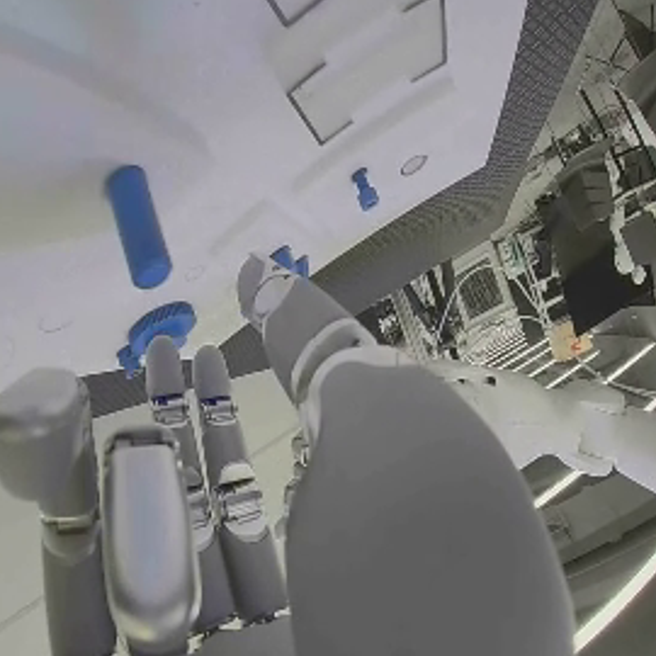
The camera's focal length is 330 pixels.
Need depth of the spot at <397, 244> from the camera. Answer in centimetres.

42.4

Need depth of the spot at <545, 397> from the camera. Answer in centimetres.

42.3

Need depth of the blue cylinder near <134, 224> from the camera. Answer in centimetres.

10.7

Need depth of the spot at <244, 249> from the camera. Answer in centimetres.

23.7

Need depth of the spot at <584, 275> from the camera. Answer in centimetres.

225.4

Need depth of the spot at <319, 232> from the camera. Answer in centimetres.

27.2

